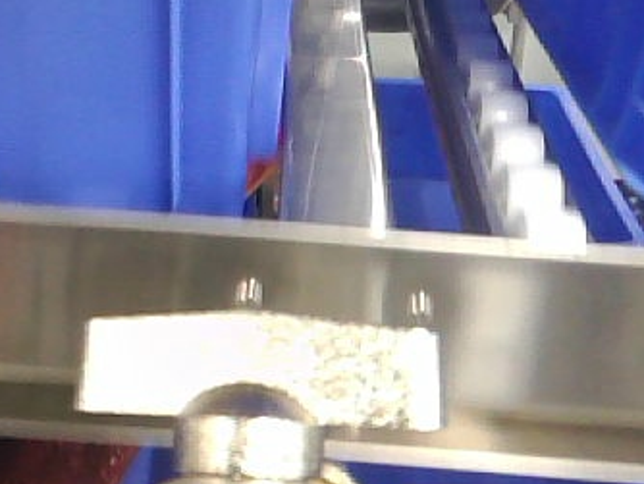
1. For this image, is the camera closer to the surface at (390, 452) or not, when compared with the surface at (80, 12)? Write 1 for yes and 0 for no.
0
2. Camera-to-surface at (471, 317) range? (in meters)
0.317 meters.
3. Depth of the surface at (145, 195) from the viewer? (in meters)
0.322 meters.
